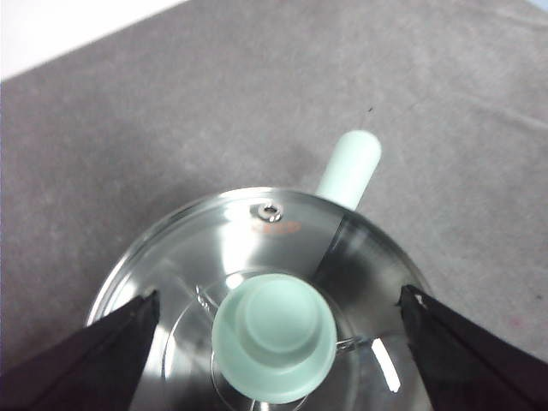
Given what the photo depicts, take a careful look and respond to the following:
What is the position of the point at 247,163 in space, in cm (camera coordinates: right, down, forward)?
(-3.3, -4.3, 39.5)

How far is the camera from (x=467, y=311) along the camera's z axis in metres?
0.34

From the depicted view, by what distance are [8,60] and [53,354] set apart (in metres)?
0.44

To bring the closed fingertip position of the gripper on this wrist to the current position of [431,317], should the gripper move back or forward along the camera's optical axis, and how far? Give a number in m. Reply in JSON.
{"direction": "back", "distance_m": 0.025}

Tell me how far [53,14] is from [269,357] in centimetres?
43.5

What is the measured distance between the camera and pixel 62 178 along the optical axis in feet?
1.20

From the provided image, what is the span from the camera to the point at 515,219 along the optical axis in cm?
39.0

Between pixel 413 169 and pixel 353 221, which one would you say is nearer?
pixel 353 221

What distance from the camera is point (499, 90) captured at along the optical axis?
0.48m

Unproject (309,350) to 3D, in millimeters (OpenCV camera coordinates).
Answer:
(11, 53, 143)

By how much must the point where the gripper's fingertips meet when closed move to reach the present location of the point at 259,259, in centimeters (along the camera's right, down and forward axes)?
(-1.3, -0.1, 8.7)

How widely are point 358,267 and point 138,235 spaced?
8.59 inches

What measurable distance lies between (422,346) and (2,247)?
351 millimetres

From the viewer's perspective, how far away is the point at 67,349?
86 millimetres

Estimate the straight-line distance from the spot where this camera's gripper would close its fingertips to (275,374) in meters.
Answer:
0.04

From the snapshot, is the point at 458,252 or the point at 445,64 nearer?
the point at 458,252

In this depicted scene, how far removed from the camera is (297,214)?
0.669 feet

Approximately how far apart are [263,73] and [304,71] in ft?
0.17

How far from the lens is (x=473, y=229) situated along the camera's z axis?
0.38 m

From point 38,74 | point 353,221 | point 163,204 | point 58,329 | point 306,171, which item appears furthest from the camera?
point 38,74

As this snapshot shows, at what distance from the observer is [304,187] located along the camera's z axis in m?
0.39

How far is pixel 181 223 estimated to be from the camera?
195 mm

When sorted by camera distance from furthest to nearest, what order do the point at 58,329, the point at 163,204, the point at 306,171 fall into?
the point at 306,171 > the point at 163,204 > the point at 58,329

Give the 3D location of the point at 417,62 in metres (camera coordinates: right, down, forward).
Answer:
(0.175, -0.182, 0.498)

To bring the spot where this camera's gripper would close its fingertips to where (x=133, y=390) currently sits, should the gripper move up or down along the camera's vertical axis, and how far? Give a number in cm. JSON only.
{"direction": "down", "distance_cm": 2.1}

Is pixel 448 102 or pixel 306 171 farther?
pixel 448 102

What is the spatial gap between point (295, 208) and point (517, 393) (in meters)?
0.14
